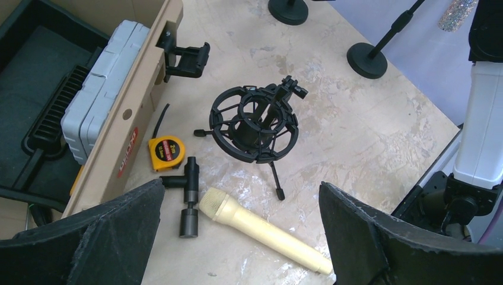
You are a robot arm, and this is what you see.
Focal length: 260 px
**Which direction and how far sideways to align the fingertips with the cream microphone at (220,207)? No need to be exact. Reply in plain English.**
Estimate: 4 centimetres to the left.

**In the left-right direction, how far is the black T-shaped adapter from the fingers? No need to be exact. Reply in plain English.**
10 centimetres to the left, roughly.

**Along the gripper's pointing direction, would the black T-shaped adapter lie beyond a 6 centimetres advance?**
yes

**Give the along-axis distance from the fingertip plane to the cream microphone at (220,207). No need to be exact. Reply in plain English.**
10 centimetres.

